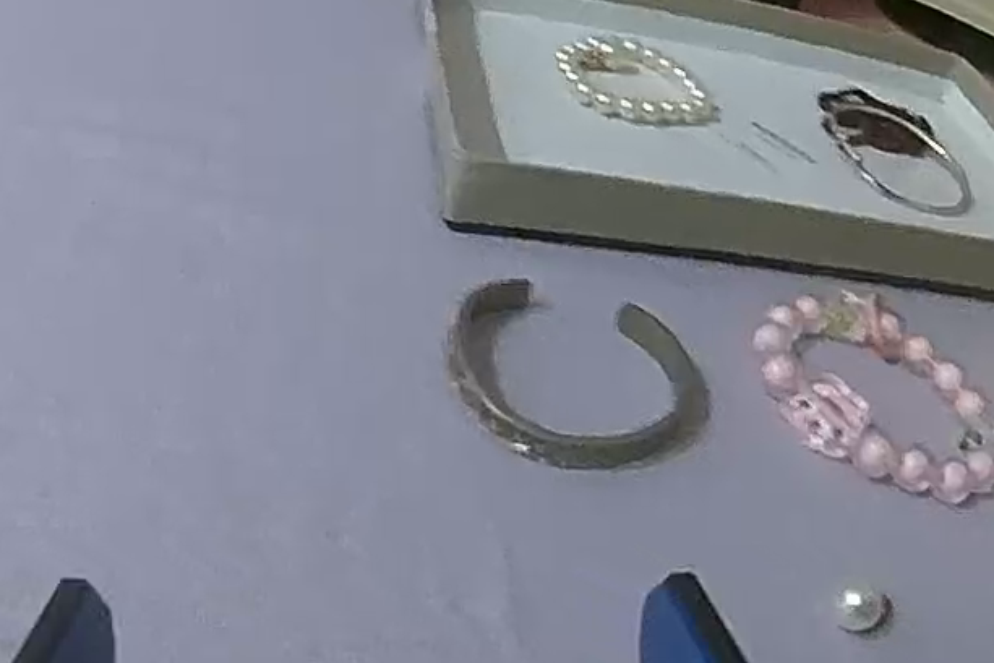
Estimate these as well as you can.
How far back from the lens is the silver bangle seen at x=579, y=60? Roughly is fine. approximately 42 cm
